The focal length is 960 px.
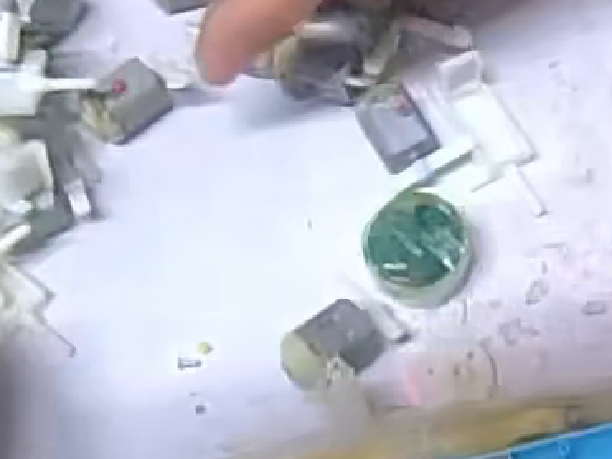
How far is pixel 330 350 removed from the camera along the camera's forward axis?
28.3cm

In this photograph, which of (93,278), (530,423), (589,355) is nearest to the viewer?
(530,423)

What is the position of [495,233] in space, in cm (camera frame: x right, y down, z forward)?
(6.2, 0.1, 30.9)

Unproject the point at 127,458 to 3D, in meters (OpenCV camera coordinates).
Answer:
(-0.053, 0.069, 0.296)

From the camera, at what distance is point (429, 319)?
299 millimetres

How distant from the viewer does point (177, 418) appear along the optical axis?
0.983ft

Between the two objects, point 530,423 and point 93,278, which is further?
point 93,278

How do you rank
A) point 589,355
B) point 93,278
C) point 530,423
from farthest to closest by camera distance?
point 93,278 > point 589,355 > point 530,423

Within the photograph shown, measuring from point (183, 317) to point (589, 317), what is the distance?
0.130 m

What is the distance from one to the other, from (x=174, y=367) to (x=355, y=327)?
60 millimetres

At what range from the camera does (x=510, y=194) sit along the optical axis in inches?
12.35

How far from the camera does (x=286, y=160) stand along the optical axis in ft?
1.088

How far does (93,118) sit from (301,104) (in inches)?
2.74

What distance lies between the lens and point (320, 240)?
12.52 inches

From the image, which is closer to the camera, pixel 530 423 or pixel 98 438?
pixel 530 423

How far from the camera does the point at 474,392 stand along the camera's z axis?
28.3cm

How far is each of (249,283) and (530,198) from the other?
9.6 cm

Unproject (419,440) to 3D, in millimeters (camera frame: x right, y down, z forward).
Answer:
(30, 55, 249)

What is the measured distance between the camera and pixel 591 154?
0.315m

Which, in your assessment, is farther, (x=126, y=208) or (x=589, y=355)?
(x=126, y=208)

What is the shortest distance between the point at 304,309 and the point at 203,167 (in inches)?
2.52

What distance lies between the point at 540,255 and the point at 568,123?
4.9cm

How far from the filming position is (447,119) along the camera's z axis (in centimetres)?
32.4
